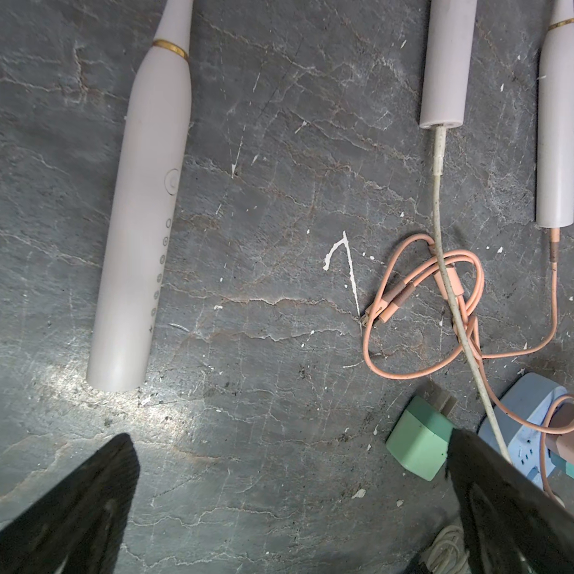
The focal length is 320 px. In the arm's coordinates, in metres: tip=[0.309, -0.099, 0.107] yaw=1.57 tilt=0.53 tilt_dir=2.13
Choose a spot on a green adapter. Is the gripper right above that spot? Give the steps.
Green adapter: at (418, 439)
Going straight down, the gripper lands at: (219, 338)
Offset right in the image ≈ 0.136 m
Offset up in the image ≈ -0.089 m
Image right, in the arm's axes = (cos(yaw), sin(yaw)) = (cos(1.57), sin(1.57)) = (0.001, 1.000)
Image up, in the arm's axes = (-sin(yaw), cos(yaw)) = (-1.000, 0.001)
Move = offset right · image right + offset up · image up = 0.136 · (0.001, 1.000) + (-0.089) · (-1.000, 0.001) = (0.089, 0.136) m
Goal = tip + move = (0.309, -0.099) + (0.089, 0.136) = (0.398, 0.037) m
Distance to move = √(0.089² + 0.136²) = 0.163 m
Lined up (within 0.02 m)? 0.163 ≥ 0.02, so no
